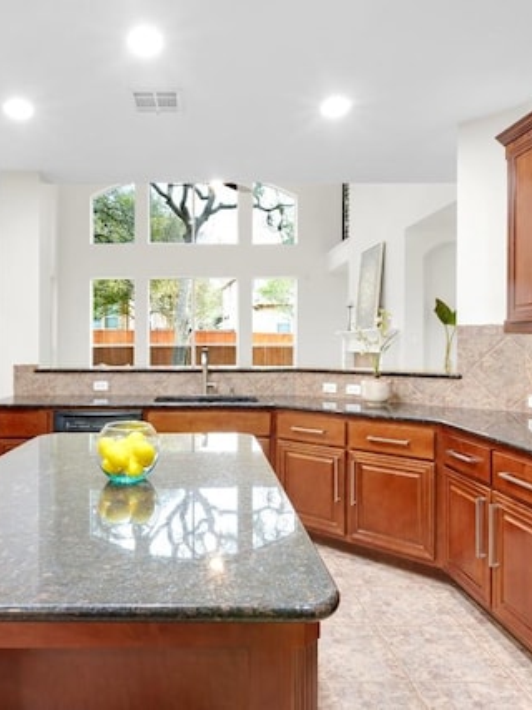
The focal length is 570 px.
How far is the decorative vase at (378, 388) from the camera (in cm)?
372.9
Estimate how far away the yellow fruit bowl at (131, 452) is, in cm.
152.0
